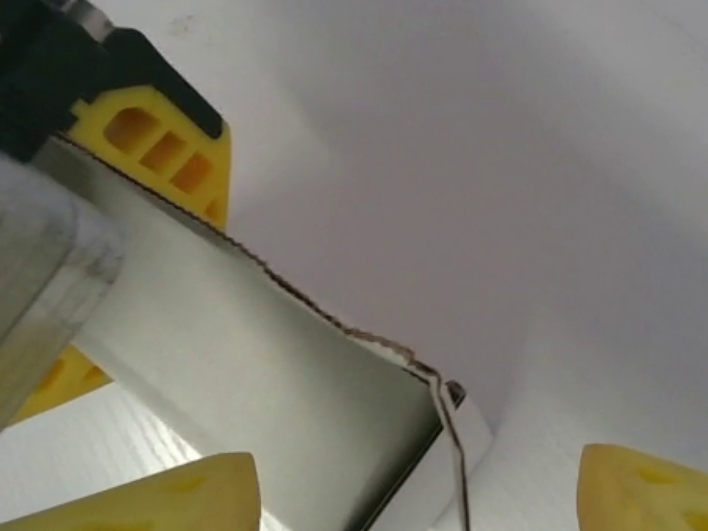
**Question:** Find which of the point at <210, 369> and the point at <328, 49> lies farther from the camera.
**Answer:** point at <328, 49>

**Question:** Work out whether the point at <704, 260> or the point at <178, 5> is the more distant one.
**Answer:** point at <178, 5>

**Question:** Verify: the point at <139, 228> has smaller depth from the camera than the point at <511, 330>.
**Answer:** Yes

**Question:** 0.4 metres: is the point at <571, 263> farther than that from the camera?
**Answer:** No

